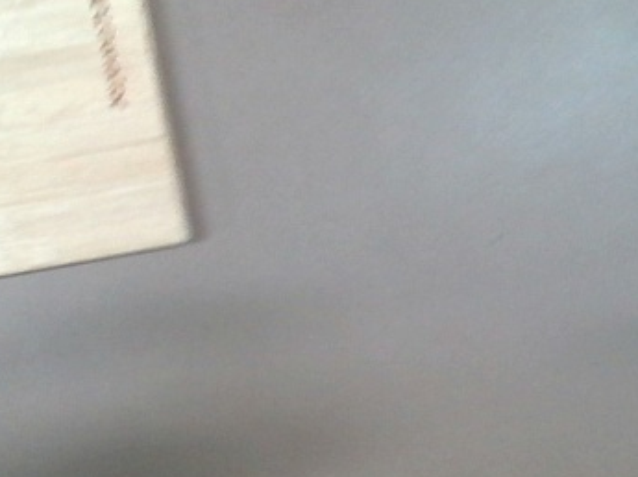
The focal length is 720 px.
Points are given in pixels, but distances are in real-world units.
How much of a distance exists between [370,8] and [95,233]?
20.8 centimetres

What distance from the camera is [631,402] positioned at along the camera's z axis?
0.43m

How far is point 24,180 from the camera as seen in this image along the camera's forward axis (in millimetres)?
420

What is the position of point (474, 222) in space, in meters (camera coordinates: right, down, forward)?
(0.093, -0.009, 0.432)

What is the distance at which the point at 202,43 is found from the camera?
431 mm

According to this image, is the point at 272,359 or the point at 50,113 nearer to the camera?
the point at 50,113

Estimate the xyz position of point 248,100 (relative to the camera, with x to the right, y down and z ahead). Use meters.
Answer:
(-0.042, -0.081, 0.432)

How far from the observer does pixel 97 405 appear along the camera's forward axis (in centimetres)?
45.0

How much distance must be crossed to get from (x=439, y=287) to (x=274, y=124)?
139mm

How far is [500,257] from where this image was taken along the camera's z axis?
43.2 centimetres

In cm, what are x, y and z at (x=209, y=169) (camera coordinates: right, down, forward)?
(-6.6, -4.1, 43.6)

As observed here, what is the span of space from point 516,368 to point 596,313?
2.28 inches

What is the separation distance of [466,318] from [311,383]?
0.10m

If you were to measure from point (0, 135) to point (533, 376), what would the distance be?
349 millimetres

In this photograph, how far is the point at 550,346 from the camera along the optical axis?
43.5cm

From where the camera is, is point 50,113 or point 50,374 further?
point 50,374

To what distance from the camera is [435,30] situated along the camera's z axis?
0.42 meters

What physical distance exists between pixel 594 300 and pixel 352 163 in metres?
0.17

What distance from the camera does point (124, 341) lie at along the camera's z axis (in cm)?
44.6

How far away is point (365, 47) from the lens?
0.43 meters
